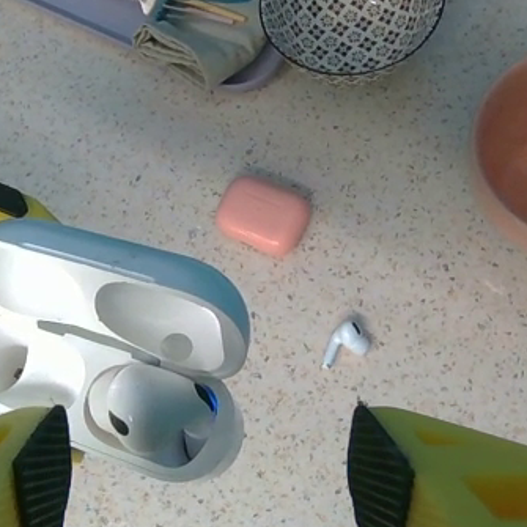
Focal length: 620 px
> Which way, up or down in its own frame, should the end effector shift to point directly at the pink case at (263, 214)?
Down.
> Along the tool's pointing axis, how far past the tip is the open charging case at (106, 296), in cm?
2.4 cm.
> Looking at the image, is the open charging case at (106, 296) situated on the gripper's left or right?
Left.
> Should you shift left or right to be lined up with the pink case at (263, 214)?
Right.
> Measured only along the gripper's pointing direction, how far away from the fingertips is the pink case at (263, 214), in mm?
292 mm.
